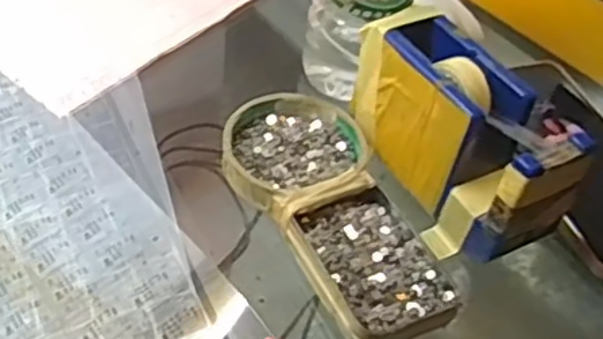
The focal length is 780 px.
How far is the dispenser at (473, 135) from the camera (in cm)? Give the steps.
Endpoints: (362, 35), (572, 208)
True size ≈ 15.0 cm
Size in the image = √((572 - 362)² + (208 - 35)²) = 272 px
Depth = focal length · true size / size in the image = 780 · 15.0 / 272 = 43.0 cm
